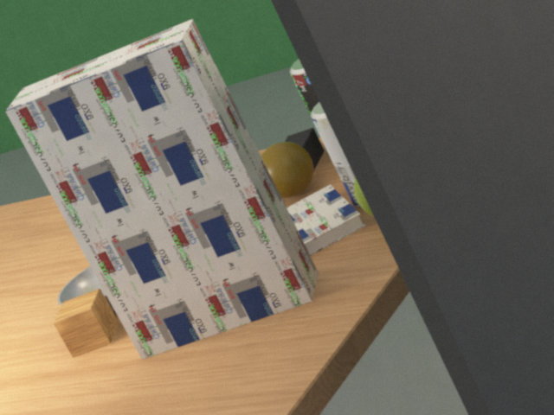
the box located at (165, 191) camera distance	5.6 feet.
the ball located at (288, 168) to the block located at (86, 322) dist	1.0 feet.
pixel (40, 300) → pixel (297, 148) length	1.2 feet.
